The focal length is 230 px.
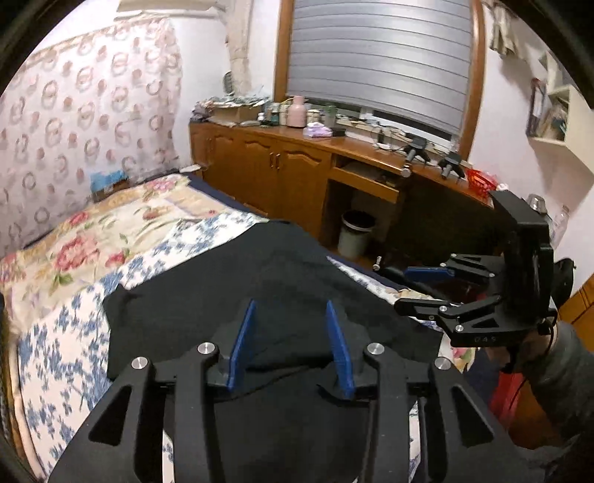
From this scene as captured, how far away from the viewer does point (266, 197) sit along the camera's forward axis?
5.029 feet

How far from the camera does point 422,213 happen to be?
662 millimetres

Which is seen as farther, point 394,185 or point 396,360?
point 394,185

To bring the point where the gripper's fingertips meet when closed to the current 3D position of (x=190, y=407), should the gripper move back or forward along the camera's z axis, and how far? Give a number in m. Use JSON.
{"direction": "back", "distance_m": 0.083}

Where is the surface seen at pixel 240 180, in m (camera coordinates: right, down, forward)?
(-0.396, -0.516, 1.621)

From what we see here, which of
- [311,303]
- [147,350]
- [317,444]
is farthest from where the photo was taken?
[311,303]

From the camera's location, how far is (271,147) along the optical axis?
129.9cm

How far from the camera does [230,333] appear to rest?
0.085m

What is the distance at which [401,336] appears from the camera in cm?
23.4

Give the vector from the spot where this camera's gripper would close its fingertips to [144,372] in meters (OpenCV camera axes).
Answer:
(-0.050, 0.006, -0.073)

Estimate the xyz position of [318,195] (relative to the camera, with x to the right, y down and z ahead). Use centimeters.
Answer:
(13.9, -30.5, 126.1)

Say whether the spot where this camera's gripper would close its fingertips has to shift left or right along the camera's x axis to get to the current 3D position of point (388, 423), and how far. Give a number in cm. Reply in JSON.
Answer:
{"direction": "right", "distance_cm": 2.6}

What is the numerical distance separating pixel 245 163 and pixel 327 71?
2.945 ft

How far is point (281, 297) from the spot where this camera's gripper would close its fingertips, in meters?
0.146

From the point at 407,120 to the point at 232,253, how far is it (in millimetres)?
1378

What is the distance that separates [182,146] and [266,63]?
1032 mm

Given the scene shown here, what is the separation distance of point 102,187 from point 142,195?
0.659m

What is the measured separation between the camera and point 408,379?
0.207 ft

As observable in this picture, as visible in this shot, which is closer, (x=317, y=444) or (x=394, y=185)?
(x=317, y=444)

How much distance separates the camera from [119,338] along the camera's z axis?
19.4 centimetres

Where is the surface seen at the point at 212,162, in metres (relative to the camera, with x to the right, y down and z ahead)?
(-0.678, -0.729, 1.737)

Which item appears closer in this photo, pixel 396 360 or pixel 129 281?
pixel 396 360

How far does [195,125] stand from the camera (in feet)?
5.388

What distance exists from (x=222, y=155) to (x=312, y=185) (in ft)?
2.729

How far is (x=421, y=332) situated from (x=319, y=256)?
0.175 m

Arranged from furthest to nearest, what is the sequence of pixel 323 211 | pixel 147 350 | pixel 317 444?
pixel 323 211 > pixel 147 350 > pixel 317 444

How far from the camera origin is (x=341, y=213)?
4.772ft
